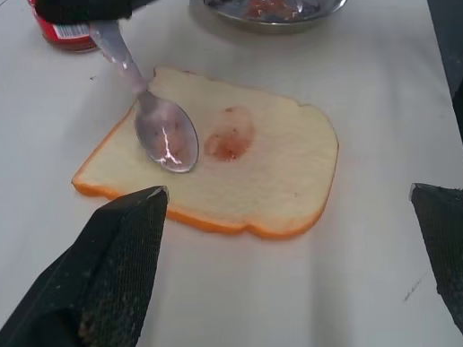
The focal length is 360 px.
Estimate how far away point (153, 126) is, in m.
0.20
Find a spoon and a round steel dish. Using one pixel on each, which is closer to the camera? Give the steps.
Spoon: pixel (166, 134), depth ~ 19.9 cm
Round steel dish: pixel (288, 6), depth ~ 31.9 cm
Depths: 19.9 < 31.9
Closer: spoon
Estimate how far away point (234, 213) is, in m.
0.18
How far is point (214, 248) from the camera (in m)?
0.17
